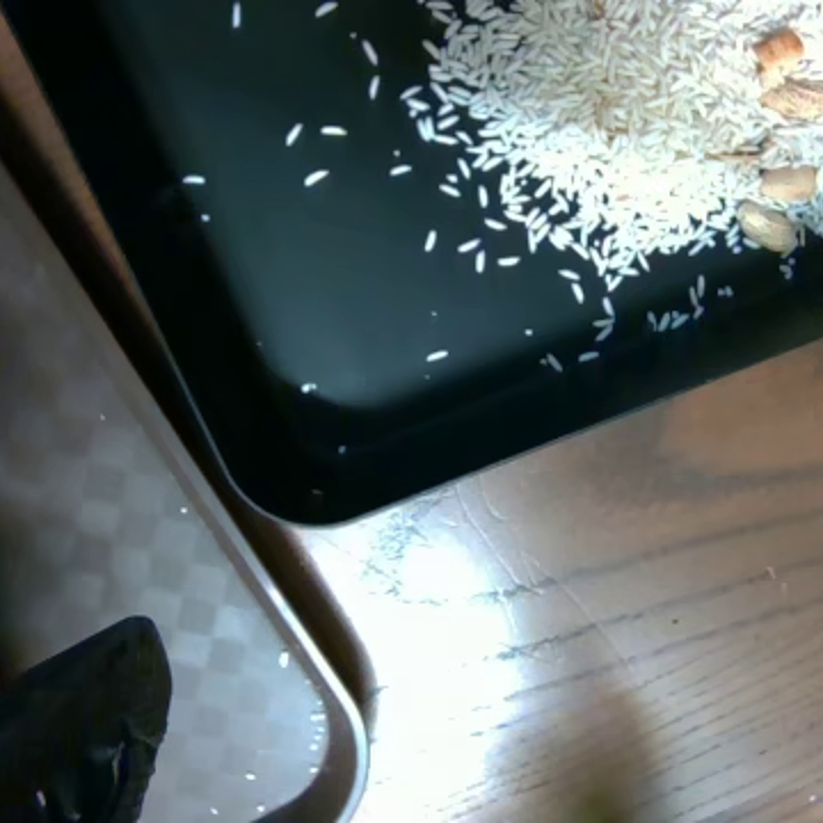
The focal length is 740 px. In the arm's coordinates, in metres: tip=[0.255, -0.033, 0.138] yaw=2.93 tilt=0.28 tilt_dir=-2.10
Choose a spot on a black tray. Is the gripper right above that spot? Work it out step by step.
Black tray: at (300, 296)
Going straight down, the gripper lands at: (479, 468)
Gap right in the picture ≈ -0.054 m
Gap up in the picture ≈ 0.047 m
Picture right, in the arm's axes = (cos(yaw), sin(yaw)) = (cos(2.93), sin(2.93)) = (-0.978, 0.210)
Picture up, in the arm's axes = (-sin(yaw), cos(yaw)) = (-0.210, -0.978)
Move = gap right × picture right + gap up × picture up = -0.054 × (-0.978, 0.210) + 0.047 × (-0.210, -0.978) = (0.043, -0.057) m
Goal = tip + move = (0.255, -0.033) + (0.043, -0.057) = (0.298, -0.090) m
Length of the move = √(0.043² + (-0.057)²) = 0.071 m
Lined up (within 0.02 m)? 0.071 ≥ 0.02, so no
